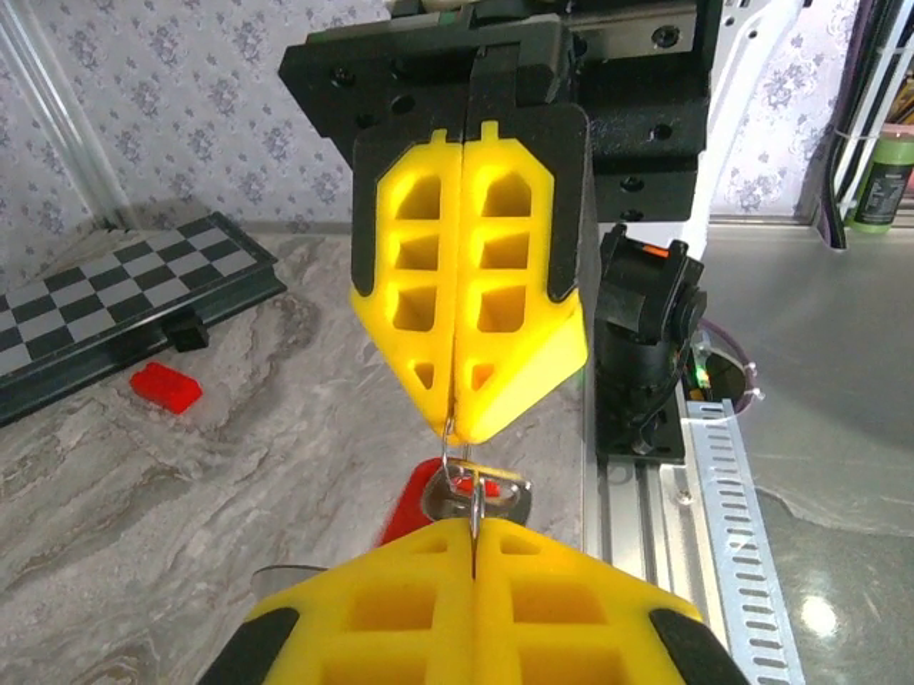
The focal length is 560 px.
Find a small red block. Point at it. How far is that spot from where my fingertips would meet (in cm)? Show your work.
Where the fingertips would meet: at (471, 554), depth ≈ 9.3 cm
Small red block: at (157, 384), depth ≈ 53.2 cm
Forward = object depth - fingertip depth = 53.2 - 9.3 = 43.9 cm
Right of the fingertips ≈ -29.4 cm
Down from the fingertips ≈ 0.4 cm
Distance = √(forward² + right² + down²) = √(43.9² + (-29.4)² + 0.4²) = 52.8 cm
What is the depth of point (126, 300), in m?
0.603
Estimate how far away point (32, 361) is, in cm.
53.4
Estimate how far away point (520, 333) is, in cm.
11.3
